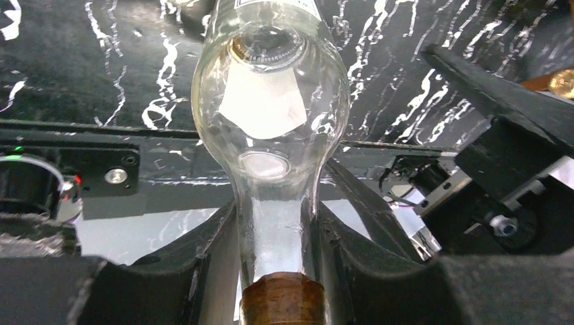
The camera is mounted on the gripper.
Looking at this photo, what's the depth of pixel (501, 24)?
Pixel (501, 24) sits about 38.6cm away.
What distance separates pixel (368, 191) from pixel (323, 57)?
I'd say 10.5cm.
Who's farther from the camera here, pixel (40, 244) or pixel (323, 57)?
My answer is pixel (40, 244).
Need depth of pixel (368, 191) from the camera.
I'd estimate 19.7cm.
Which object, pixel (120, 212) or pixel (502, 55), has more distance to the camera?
Farther: pixel (502, 55)
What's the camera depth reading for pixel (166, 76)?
26.5cm from the camera.
